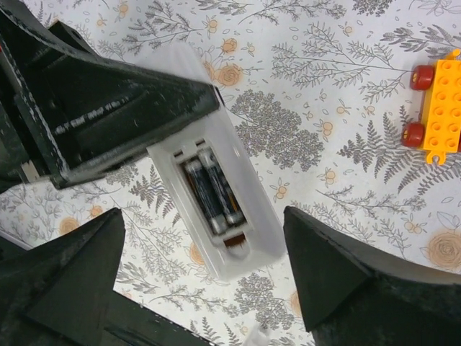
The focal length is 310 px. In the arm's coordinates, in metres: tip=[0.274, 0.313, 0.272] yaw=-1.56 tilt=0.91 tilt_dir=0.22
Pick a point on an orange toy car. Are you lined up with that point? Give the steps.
Orange toy car: pixel (451, 79)
Spot straight below the gripper: (212, 211)
Gap right in the image ≈ 0.203 m
Gap up in the image ≈ 0.119 m
Image right, in the arm's axes = (cos(yaw), sin(yaw)) = (cos(-1.56), sin(-1.56)) = (0.011, -1.000)
Image up, in the arm's axes = (-sin(yaw), cos(yaw)) = (1.000, 0.011)
Move = gap right * image right + gap up * image up = 0.203 * (0.011, -1.000) + 0.119 * (1.000, 0.011) = (0.121, -0.202) m
Target = tip + move = (0.274, 0.313) + (0.121, -0.202) = (0.395, 0.111) m
Distance to move = sqrt(0.121^2 + (-0.202)^2) = 0.235 m
Lined up (within 0.02 m)? 0.235 >= 0.02, so no
